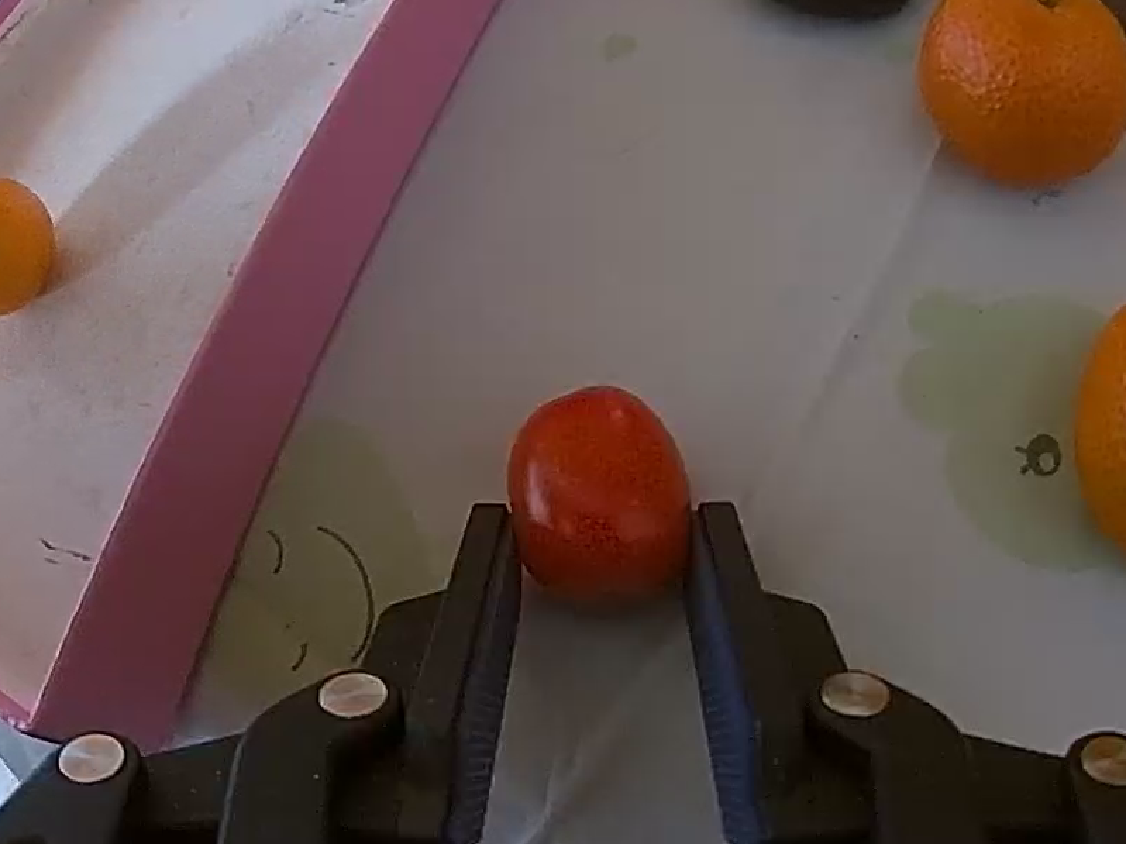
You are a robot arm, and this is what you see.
Operator: compared to the pink-rimmed white tray at (223, 62), is the red tomato at (599, 488) farther from or closer to the camera? Format: JSON
Robot: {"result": "closer"}
Operator: To put the small orange fruit at (1022, 62) where the pink-rimmed white tray at (223, 62) is, should it go right or left in the photo? Format: JSON
Robot: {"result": "left"}
Operator: Measured from the pink-rimmed white tray at (223, 62), is the red tomato at (599, 488) up or down in the camera frame? Format: JSON
Robot: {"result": "down"}
Operator: Would the red tomato at (599, 488) be too wide to fit between fingers spread 5.7 cm apart? Format: JSON
Robot: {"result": false}
Operator: In relation to the red tomato at (599, 488), is the small orange fruit at (1022, 62) right or left in the image? Format: JSON
Robot: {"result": "right"}
